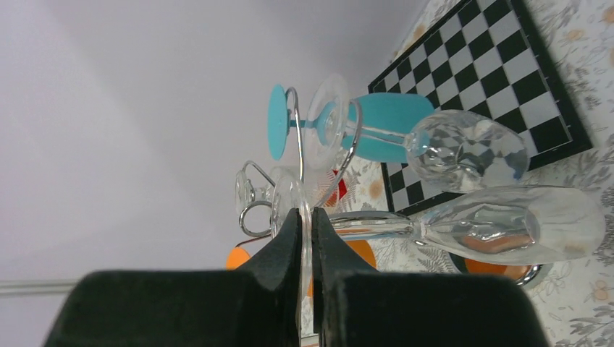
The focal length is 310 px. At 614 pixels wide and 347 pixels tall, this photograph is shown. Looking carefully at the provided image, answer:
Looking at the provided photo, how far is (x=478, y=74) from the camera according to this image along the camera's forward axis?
1.537ft

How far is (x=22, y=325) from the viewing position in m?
0.786

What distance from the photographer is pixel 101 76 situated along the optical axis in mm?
554

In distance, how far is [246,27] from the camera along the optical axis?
22.36 inches

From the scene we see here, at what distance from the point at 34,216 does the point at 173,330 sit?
92.0cm

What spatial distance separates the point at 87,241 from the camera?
80.4cm

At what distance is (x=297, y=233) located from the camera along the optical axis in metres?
0.108

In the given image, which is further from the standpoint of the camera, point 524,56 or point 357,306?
point 524,56

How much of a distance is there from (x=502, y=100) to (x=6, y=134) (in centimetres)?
84.2

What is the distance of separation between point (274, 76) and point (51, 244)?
700mm

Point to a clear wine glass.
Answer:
(507,225)

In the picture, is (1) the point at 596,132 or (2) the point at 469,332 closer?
(2) the point at 469,332

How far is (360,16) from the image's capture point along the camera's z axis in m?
0.614

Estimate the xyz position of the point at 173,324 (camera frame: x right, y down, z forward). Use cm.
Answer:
(-1.3, 1.4, 3.0)

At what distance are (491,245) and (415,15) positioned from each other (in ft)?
1.956

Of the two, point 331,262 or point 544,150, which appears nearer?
point 331,262

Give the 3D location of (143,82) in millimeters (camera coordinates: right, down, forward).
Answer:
(-311, -177, 582)

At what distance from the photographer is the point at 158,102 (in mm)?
614
